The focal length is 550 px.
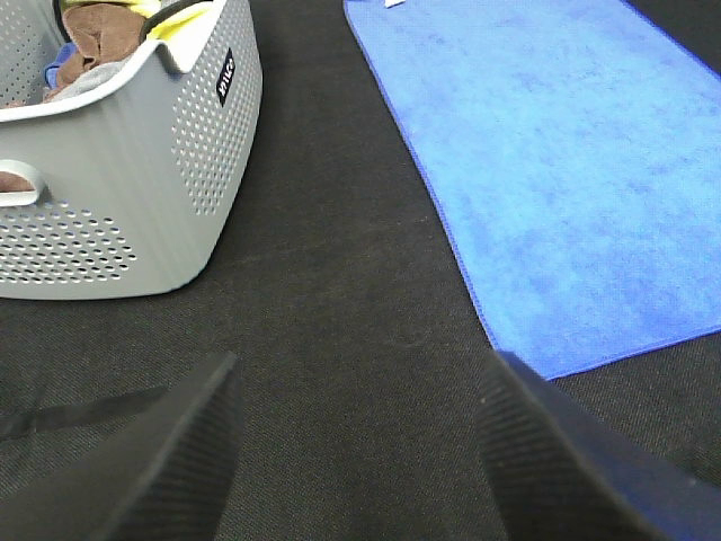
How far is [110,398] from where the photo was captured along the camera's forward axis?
0.39 meters

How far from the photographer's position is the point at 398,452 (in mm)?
350

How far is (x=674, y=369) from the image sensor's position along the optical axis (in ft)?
1.23

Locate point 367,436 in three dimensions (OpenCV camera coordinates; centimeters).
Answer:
(0.6, 12.2, 35.8)

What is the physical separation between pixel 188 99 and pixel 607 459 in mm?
375

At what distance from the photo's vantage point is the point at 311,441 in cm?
35.9

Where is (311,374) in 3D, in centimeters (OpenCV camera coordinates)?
(-3.3, 9.0, 38.9)

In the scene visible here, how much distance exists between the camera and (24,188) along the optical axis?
342mm

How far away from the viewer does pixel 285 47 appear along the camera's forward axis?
0.67m

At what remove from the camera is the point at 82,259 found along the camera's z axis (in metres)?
0.40

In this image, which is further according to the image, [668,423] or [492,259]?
[492,259]

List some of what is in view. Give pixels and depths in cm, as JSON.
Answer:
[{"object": "towel", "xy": [563, 169], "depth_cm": 50.6}]

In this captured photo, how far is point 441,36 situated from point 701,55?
0.921ft

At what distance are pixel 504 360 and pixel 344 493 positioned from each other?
0.26 m

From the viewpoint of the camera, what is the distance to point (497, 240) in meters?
0.46

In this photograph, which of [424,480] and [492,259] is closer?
[424,480]

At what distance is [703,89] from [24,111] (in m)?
0.60

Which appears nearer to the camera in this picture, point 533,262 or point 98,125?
point 98,125
